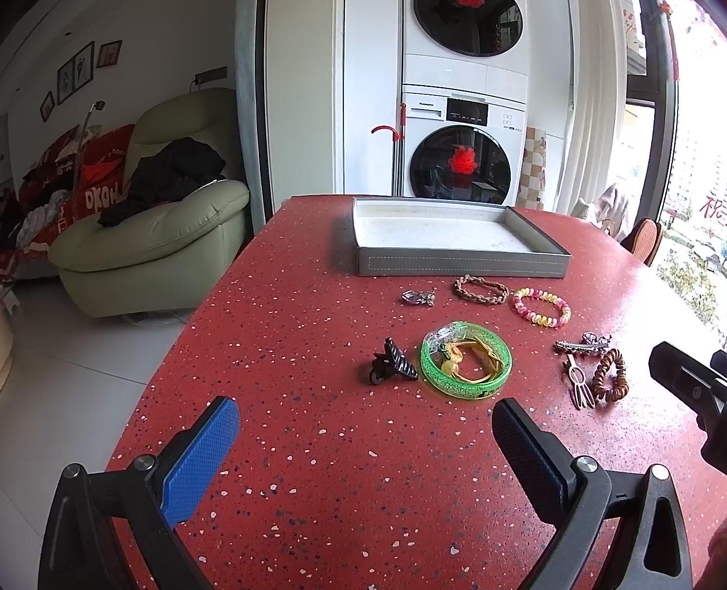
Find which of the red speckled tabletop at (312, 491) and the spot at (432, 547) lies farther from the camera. It would be the red speckled tabletop at (312, 491).
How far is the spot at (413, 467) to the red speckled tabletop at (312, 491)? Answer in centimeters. Around 6.2 cm, point to point.
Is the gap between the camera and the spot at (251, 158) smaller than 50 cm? No.
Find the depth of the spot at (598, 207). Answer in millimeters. About 823 mm.
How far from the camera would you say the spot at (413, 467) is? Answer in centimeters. 16.0 cm or so.
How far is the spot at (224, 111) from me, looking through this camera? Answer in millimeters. 1219 mm or so.
